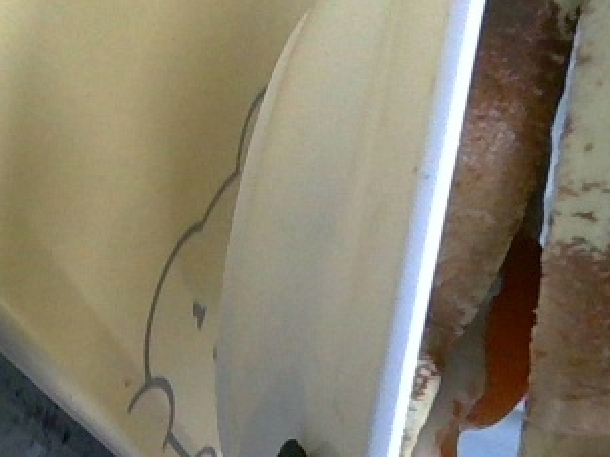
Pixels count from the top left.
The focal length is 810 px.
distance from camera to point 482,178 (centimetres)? around 9.3cm
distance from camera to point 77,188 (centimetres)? around 12.5cm
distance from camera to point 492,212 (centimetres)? around 9.2cm
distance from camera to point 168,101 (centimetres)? around 14.8cm
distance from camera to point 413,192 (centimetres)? around 7.4cm
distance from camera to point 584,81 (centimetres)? around 9.2cm
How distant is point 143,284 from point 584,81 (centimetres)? around 8.6cm
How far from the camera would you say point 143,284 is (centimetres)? around 14.8cm
